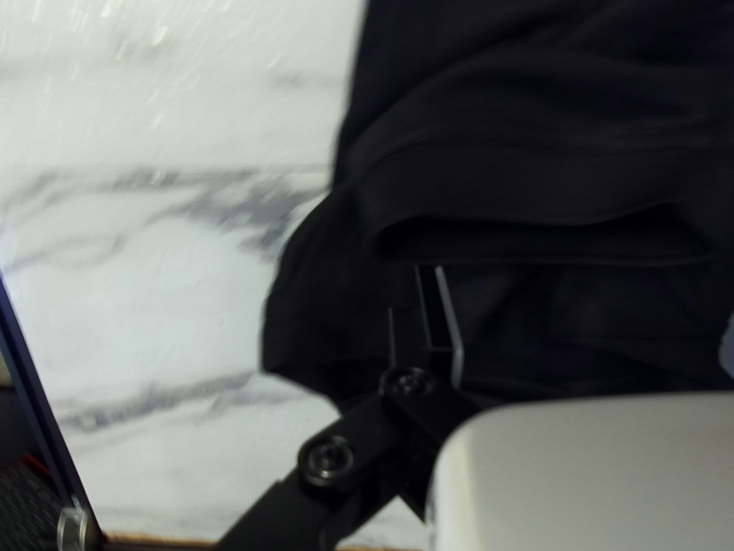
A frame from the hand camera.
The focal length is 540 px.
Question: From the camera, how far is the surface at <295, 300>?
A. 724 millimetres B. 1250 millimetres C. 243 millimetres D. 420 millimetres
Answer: C.

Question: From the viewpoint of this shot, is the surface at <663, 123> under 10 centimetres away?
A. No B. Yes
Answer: A.

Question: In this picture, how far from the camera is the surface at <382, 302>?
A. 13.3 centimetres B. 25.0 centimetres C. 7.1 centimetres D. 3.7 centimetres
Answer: B.

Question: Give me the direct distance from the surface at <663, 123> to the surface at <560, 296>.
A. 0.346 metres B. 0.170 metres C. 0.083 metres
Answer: C.

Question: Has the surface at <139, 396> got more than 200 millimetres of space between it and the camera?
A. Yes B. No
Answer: A.

